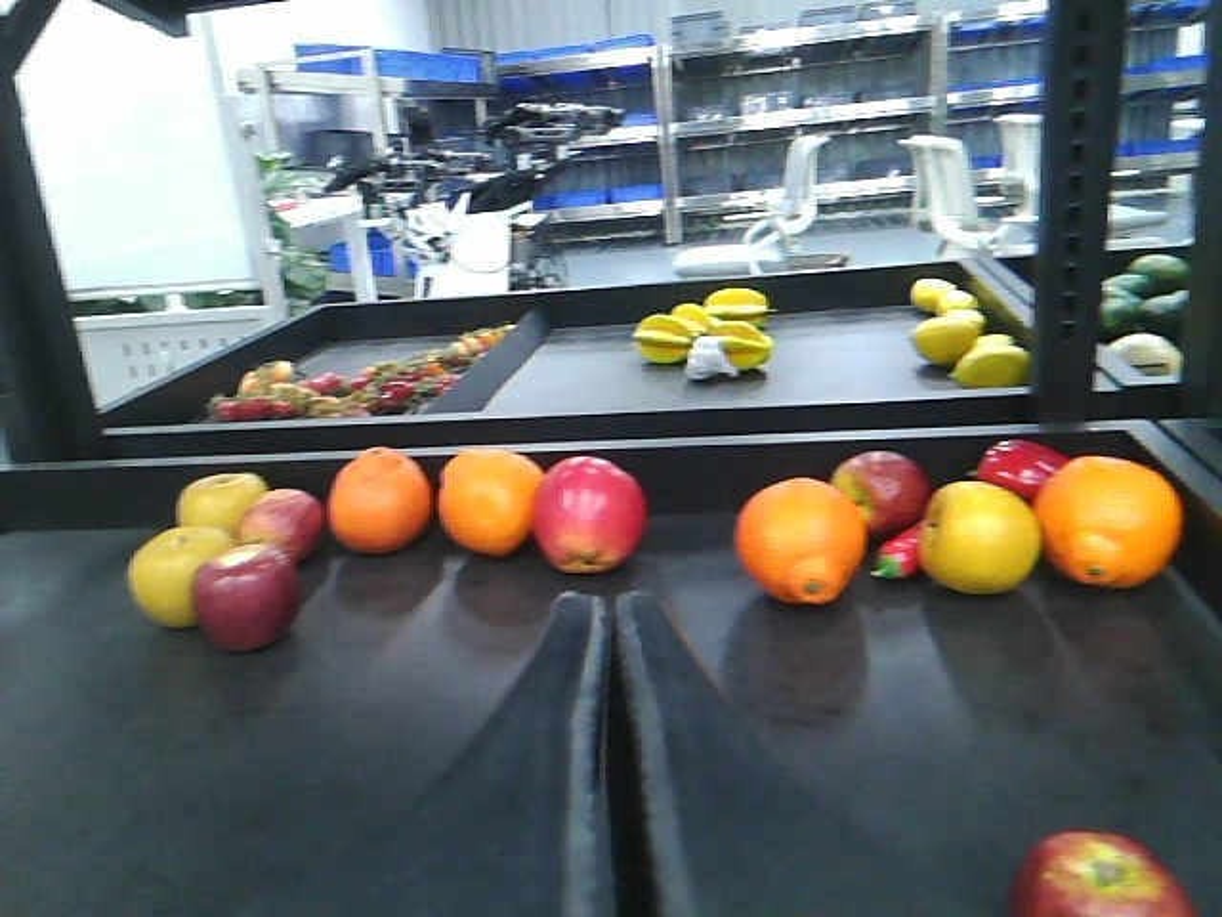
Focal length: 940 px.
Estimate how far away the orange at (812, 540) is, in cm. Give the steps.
Physical span ≈ 9.4 cm
Endpoints: (736, 540), (865, 540)
Span in the image = 865 − 736 = 129 px
Depth = focal length × physical span / span in the image = 940 × 9.4 / 129 = 68.5 cm
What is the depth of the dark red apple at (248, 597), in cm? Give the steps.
Physical span ≈ 7.8 cm
Endpoints: (236, 547), (261, 647)
Span in the image = √((261 − 236)² + (647 − 547)²) = 103 px
Depth = focal length × physical span / span in the image = 940 × 7.8 / 103 = 71.2 cm
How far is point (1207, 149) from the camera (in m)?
0.73
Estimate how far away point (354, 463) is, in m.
0.86
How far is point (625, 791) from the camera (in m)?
0.10
